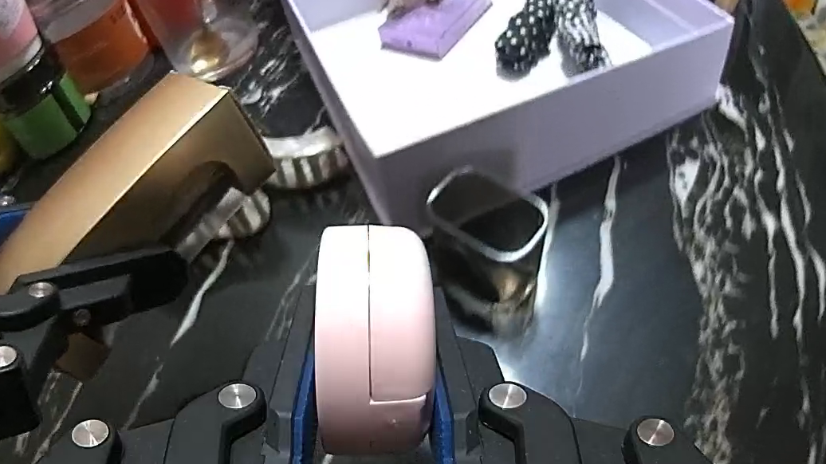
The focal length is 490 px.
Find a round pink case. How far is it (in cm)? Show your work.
Position in the image: (375, 301)
Endpoints: (314, 340), (434, 340)
Size in the image = 434 - 314 = 120 px
Physical size ≈ 2.0 cm
Distance from the camera = focal length × physical size / size in the image = 490 × 2.0 / 120 = 8.2 cm
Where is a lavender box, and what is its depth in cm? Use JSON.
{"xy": [411, 118], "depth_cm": 28.6}
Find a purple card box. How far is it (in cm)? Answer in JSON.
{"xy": [428, 31], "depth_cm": 32.2}
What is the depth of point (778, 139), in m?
0.221
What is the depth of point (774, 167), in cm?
20.9
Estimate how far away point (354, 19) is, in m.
0.381
